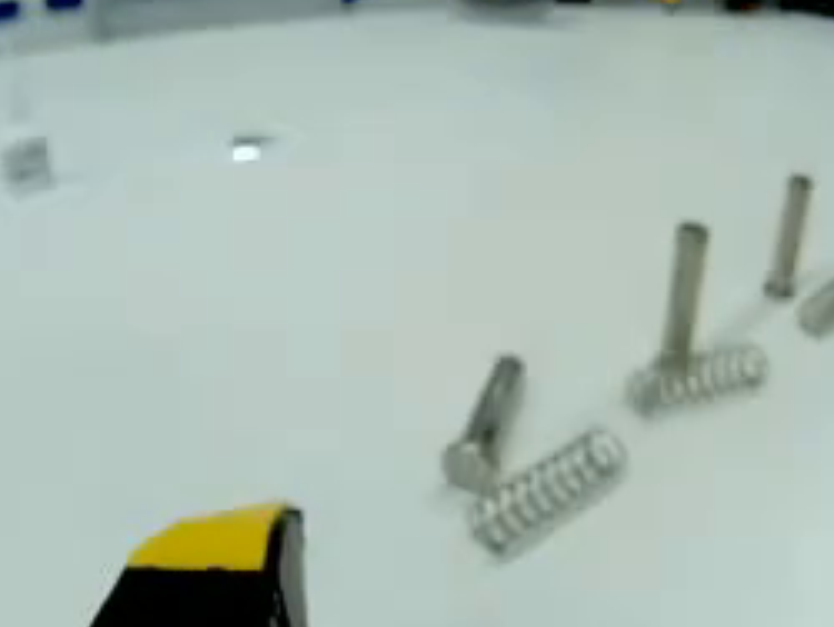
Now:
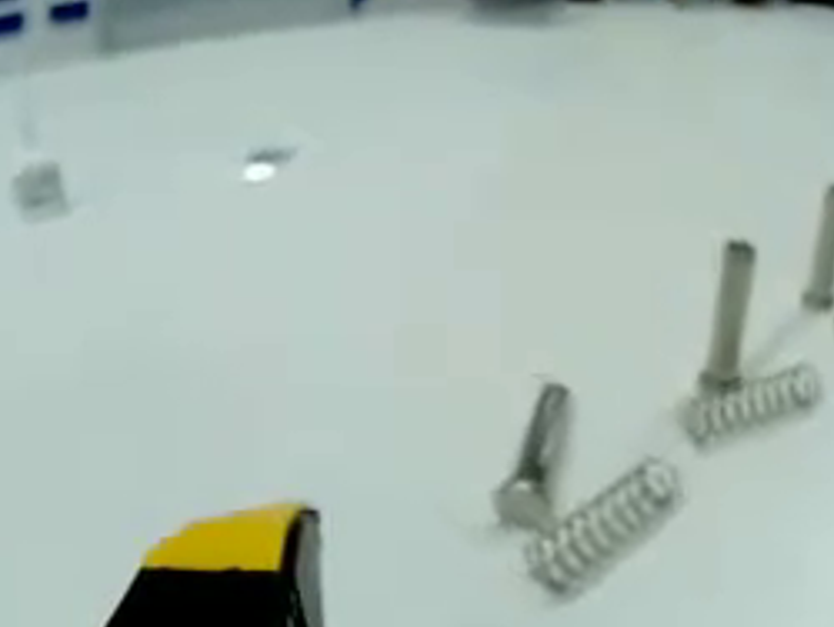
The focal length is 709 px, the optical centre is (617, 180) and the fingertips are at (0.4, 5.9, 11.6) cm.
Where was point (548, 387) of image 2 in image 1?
[504, 360]
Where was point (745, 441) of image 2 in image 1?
[690, 414]
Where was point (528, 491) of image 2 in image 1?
[475, 454]
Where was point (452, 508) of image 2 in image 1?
[405, 475]
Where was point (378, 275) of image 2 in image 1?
[352, 256]
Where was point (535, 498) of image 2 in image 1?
[481, 461]
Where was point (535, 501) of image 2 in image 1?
[481, 465]
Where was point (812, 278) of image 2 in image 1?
[773, 267]
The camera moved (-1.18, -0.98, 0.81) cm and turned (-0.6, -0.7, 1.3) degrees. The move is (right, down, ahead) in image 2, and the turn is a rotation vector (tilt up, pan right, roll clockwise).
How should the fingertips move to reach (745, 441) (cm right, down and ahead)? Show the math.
Match in image 1: (690, 414)
Lens distortion: too large to triangulate
Depth by eye ≈ 22.9 cm
Right of the camera ≈ 4.4 cm
Down from the camera ≈ 9.0 cm
Offset = (right, down, depth) - fingertips = (4.4, 9.0, 22.9) - (0.4, 5.9, 11.6) = (4.0, 3.1, 11.3) cm
If I closed now, would that point be between the fingertips? no
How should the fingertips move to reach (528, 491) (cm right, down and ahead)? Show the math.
Match in image 1: (475, 454)
Lens distortion: too large to triangulate
Depth by eye ≈ 18.1 cm
Right of the camera ≈ -2.4 cm
Down from the camera ≈ 8.6 cm
Offset = (right, down, depth) - fingertips = (-2.4, 8.6, 18.1) - (0.4, 5.9, 11.6) = (-2.8, 2.7, 6.5) cm
If I closed now, would that point be between the fingertips? no
